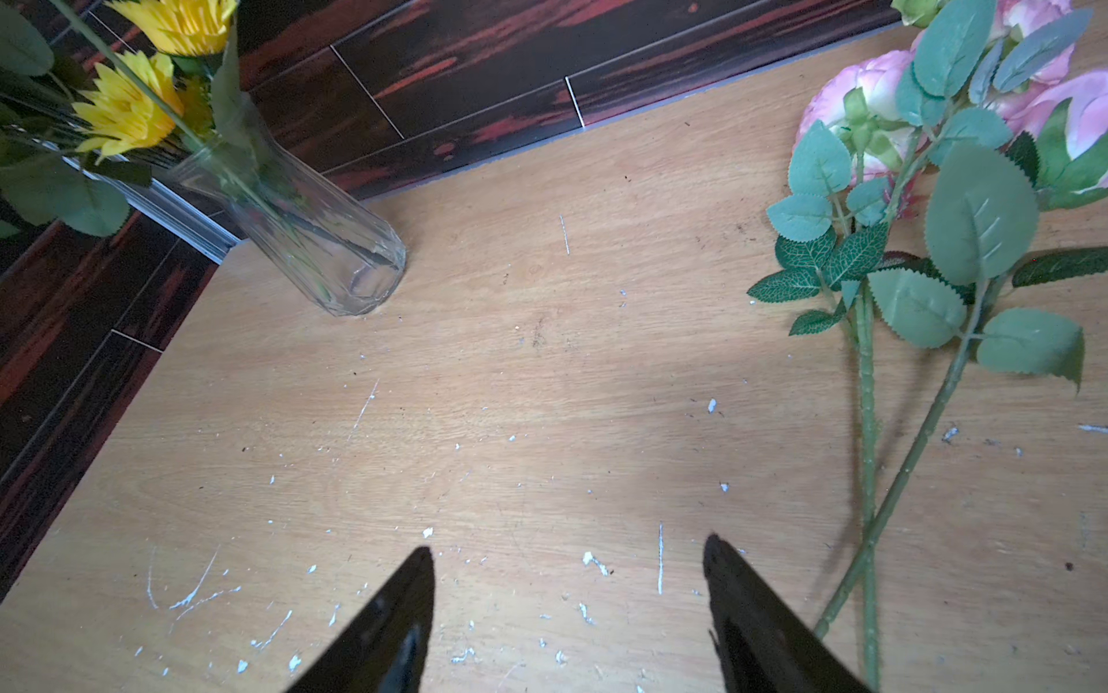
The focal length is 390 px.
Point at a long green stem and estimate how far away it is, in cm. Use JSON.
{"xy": [959, 362], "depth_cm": 18.6}
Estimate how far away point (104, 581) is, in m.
0.367
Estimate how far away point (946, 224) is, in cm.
20.1
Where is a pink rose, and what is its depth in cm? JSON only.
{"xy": [875, 75], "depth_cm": 24.7}
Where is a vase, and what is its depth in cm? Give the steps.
Position in the image: (336, 249)
Edges: (263, 251), (326, 179)
Apparent span = √((326 - 263)² + (251 - 179)²) = 96 px
True span ≈ 8.3 cm
Depth = focal length × true span / apparent span = 390 × 8.3 / 96 = 33.7 cm
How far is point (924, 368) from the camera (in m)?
0.208
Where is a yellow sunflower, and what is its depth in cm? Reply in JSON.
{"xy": [128, 123], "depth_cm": 26.3}
